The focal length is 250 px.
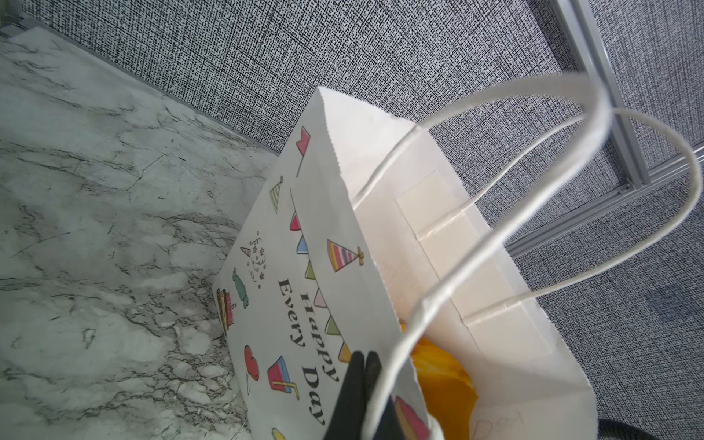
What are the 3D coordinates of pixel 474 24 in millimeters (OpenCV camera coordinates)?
(182, -300, 390)

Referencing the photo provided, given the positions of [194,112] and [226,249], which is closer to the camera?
[226,249]

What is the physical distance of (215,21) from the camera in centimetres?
35.8

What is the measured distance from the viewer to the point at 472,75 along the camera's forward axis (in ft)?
1.46

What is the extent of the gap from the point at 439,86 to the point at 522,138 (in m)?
0.24

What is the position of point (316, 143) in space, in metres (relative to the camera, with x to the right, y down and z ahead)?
(-0.021, -0.037, 0.119)

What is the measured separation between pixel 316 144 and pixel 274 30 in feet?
1.20

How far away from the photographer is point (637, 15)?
39.4cm

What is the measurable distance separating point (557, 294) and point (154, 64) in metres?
1.05

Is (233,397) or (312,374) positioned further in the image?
(233,397)

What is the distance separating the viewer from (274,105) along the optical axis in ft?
1.47

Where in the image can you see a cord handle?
[495, 235]

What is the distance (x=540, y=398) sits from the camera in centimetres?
16.9

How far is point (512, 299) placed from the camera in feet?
0.57

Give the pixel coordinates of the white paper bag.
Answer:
[281, 274]

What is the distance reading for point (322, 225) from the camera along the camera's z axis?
4.43 inches

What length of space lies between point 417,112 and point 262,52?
29.0 centimetres

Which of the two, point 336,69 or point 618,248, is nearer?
point 336,69

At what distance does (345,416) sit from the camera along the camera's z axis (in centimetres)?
6.3
